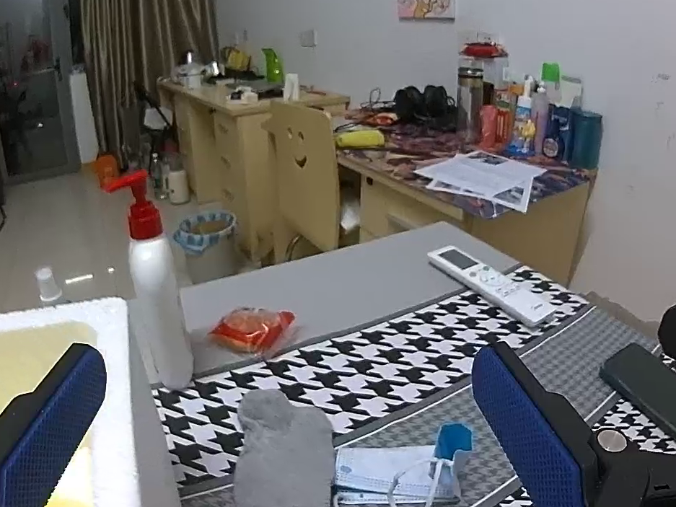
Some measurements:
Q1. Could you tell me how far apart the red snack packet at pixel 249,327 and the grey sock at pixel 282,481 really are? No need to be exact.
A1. 18 cm

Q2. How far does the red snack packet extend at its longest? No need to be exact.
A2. 7 cm

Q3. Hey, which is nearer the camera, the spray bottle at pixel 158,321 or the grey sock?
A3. the grey sock

